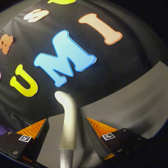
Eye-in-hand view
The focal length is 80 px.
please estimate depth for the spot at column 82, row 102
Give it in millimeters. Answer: 614 mm.
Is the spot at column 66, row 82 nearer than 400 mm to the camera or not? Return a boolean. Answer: False
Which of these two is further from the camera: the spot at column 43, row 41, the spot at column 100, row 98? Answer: The spot at column 100, row 98.
